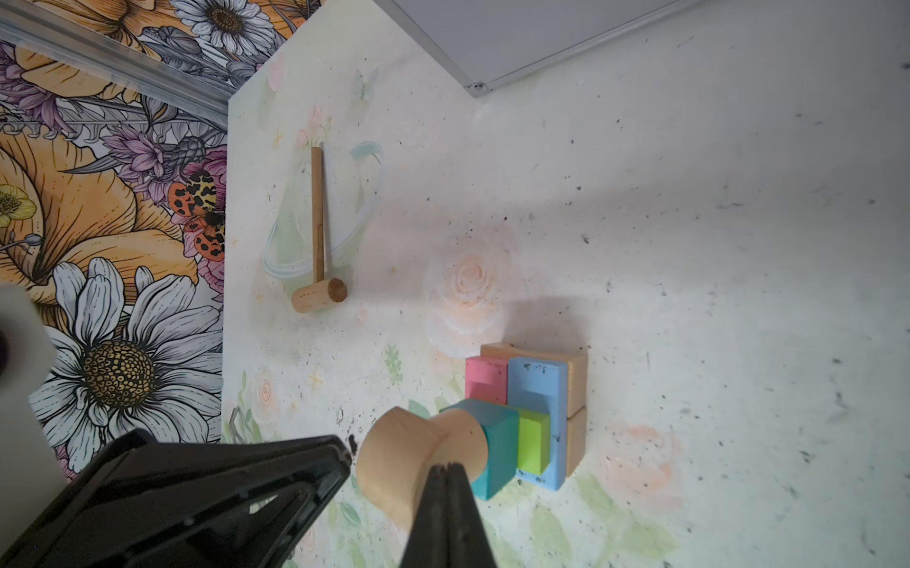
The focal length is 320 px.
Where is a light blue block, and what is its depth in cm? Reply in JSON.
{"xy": [538, 379], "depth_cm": 16.7}
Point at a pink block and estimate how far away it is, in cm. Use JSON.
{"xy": [485, 369], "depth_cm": 18.7}
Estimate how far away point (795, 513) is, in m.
0.141
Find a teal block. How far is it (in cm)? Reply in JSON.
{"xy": [497, 419], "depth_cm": 14.8}
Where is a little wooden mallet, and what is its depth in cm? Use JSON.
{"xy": [323, 292], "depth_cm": 33.0}
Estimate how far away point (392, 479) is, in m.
0.105
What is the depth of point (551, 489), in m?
0.162
